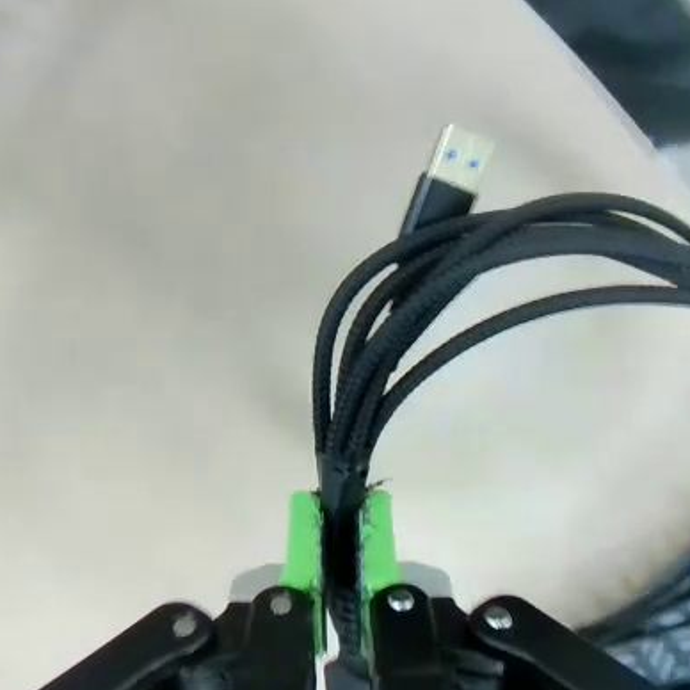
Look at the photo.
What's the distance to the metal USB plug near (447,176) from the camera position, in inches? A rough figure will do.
About 5 in.

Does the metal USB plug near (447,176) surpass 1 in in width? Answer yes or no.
No.

